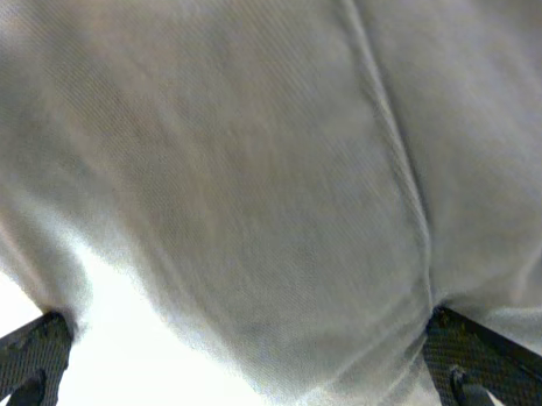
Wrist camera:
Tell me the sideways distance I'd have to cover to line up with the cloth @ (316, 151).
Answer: Right: 1.5 centimeters
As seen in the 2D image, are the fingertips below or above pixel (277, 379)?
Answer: Above
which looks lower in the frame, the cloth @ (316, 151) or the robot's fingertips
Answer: The robot's fingertips
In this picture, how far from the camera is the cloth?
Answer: 7.5 centimeters
